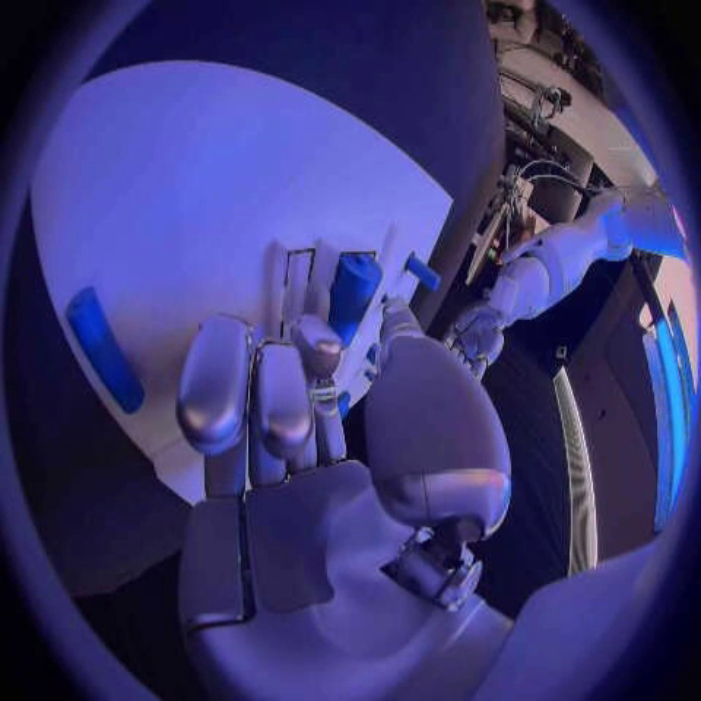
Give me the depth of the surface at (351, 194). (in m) 0.116
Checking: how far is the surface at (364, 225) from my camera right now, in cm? 14.2
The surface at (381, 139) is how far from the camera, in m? 0.104
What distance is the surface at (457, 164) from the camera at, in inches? 7.6
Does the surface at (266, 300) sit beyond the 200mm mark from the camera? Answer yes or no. no
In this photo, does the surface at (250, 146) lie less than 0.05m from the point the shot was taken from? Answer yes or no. no
